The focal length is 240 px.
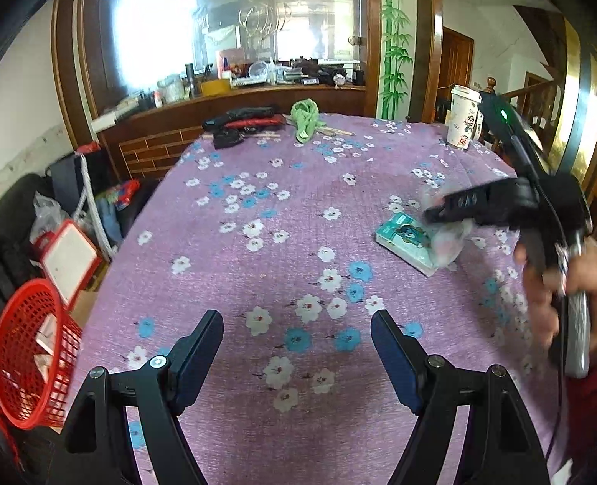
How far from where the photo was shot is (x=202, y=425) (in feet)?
0.409

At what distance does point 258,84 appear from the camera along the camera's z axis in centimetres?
70.9

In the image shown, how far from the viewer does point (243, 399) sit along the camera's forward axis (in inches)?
5.63

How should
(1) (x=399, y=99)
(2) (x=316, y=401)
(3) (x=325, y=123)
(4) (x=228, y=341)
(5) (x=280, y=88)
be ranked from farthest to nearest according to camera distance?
(1) (x=399, y=99)
(5) (x=280, y=88)
(3) (x=325, y=123)
(4) (x=228, y=341)
(2) (x=316, y=401)

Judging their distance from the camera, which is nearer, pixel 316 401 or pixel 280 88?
pixel 316 401

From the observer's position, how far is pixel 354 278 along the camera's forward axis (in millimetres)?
223

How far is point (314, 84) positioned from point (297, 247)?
70.0 cm

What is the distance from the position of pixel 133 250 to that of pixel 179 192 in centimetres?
13.1

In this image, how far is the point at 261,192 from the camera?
33.3 cm

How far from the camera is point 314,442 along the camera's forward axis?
0.392 ft

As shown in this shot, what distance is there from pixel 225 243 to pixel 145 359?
0.501 feet

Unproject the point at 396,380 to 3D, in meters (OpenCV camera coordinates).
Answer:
(0.039, 0.054, 0.076)

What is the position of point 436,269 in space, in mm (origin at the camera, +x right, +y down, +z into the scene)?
(147, 28, 220)

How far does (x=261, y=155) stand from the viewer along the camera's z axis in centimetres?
43.3

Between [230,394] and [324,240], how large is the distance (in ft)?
0.600

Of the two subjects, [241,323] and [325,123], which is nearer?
[241,323]

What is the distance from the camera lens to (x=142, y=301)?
7.86 inches

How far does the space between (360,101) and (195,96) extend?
24.32 inches

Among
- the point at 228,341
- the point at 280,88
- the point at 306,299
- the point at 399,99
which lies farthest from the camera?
the point at 399,99

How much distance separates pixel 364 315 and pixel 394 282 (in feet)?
0.166

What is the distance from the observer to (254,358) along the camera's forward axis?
0.551ft

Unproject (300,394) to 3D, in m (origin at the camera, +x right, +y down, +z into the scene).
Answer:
(0.002, 0.111, 0.147)

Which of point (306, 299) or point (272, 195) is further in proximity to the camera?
point (272, 195)
